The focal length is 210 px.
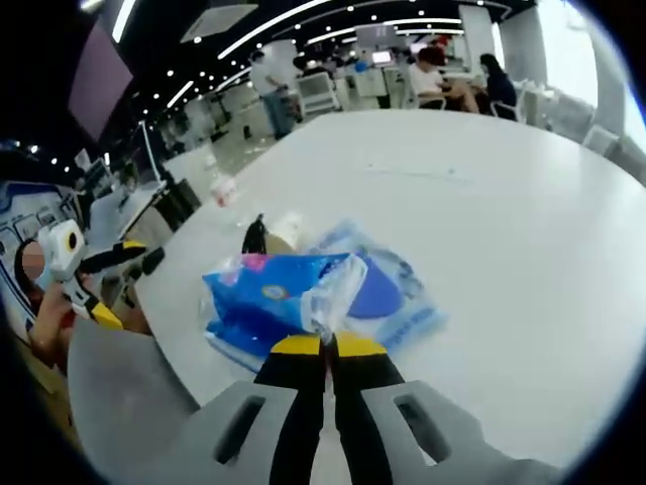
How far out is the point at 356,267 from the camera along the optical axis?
12.9 centimetres

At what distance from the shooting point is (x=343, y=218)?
0.385 metres

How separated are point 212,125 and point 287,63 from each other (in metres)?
2.760

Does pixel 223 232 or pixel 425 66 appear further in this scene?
pixel 425 66

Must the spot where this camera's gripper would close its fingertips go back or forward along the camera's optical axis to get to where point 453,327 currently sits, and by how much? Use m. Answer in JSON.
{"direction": "forward", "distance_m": 0.073}

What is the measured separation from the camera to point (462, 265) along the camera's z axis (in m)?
0.251

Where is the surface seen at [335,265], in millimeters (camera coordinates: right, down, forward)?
(5, 16, 126)

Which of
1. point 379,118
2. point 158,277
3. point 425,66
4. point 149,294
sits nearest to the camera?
point 149,294

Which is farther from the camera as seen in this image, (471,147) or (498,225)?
(471,147)

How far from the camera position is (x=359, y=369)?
0.075 meters

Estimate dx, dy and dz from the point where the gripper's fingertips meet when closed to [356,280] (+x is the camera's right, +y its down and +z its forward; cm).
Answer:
(0.6, -3.0, -0.1)

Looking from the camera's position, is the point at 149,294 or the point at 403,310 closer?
the point at 403,310

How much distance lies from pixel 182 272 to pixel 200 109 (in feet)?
18.055

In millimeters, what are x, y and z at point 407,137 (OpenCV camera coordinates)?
(246, -310, 575)

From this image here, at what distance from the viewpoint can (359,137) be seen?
2.152ft

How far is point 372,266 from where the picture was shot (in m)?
0.284

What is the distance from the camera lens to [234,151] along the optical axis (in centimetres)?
402.1

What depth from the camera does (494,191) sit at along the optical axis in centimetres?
32.6

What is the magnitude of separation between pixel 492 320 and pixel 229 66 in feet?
19.628

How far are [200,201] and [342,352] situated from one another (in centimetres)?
214.5

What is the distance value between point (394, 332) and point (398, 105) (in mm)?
3536

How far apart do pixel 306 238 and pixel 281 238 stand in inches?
3.03

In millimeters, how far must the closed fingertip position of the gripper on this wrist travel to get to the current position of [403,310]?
130

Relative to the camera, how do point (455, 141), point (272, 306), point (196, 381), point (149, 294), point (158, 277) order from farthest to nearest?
point (455, 141) → point (158, 277) → point (149, 294) → point (196, 381) → point (272, 306)

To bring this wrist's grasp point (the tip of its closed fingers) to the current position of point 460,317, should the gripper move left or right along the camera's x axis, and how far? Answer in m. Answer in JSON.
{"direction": "right", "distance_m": 0.146}

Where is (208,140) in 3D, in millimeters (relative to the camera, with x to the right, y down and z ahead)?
(-2973, -2442, 4358)

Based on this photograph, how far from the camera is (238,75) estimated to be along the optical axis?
12.279 ft
